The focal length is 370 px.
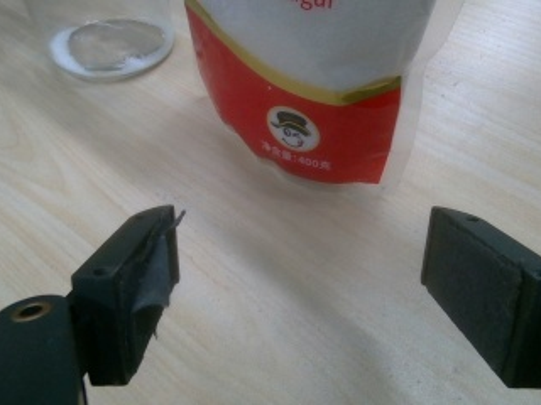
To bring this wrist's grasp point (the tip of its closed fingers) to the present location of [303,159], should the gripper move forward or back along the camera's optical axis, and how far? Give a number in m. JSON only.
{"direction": "forward", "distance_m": 0.037}

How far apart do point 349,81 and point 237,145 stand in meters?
0.093

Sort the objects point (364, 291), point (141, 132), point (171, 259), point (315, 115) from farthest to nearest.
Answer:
point (141, 132) > point (364, 291) > point (315, 115) > point (171, 259)

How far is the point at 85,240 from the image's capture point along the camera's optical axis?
0.161m

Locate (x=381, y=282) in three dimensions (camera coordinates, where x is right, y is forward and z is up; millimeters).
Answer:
(45, 149, -32)

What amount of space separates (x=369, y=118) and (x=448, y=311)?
0.209 feet

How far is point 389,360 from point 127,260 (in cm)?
10.4

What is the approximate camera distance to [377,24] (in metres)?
0.096

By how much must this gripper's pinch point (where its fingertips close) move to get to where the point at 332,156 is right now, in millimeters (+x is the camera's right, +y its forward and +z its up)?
(16, 28, 24)

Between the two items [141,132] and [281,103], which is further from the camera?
[141,132]

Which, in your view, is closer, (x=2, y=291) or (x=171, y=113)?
(x=2, y=291)

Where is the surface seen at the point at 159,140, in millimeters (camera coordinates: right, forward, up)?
(-59, 196, 33)

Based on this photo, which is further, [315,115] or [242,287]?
[242,287]

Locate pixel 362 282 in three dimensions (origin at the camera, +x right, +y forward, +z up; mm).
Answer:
(37, 149, -32)

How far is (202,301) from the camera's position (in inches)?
5.69

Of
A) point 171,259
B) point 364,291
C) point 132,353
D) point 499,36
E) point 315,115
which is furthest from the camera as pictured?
point 499,36

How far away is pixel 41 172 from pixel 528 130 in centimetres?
25.6

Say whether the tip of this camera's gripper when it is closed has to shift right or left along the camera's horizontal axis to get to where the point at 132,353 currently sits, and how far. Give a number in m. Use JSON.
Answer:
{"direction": "left", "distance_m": 0.034}

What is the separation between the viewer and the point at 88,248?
0.159 meters

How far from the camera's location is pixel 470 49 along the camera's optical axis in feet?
0.786

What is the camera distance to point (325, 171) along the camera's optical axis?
15.1 centimetres

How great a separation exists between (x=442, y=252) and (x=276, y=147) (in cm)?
8.0

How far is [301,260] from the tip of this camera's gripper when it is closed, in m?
0.046

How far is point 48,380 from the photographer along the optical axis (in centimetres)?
4.9

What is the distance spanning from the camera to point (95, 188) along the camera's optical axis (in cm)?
17.9

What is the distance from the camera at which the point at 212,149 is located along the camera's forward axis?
19.2cm

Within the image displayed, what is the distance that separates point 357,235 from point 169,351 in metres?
0.089
